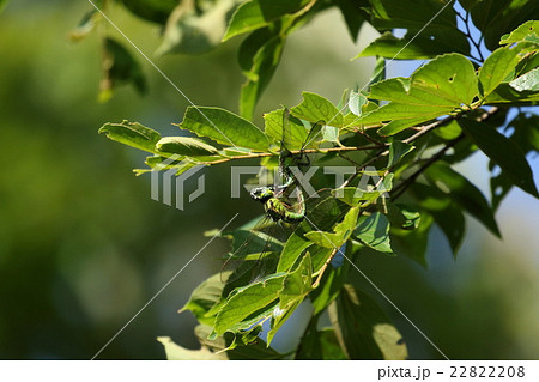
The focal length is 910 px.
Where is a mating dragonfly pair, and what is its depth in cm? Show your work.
Pixel: (274, 207)
Opposite edges: (230, 282), (320, 121)
Size in the image = √((320 - 230)² + (282 - 121)²) = 184 px
Real size ≈ 10.9 cm
Depth = focal length · real size / size in the image = 910 · 10.9 / 184 = 53.9 cm
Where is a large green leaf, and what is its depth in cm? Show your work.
Pixel: (424, 94)
Opposite edges: (359, 121), (474, 71)
Size in the image = √((474 - 359)² + (121 - 71)²) = 125 px
Real size ≈ 6.2 cm
Depth = focal length · real size / size in the image = 910 · 6.2 / 125 = 45.1 cm
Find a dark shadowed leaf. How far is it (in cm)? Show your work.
Pixel: (364, 327)
Opposite edges: (337, 298), (395, 359)
Size in the image = √((395 - 337)² + (359 - 298)²) = 84 px
Real size ≈ 5.6 cm
Depth = focal length · real size / size in the image = 910 · 5.6 / 84 = 60.7 cm
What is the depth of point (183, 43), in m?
0.69
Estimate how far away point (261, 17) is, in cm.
57.8
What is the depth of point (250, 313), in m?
0.46
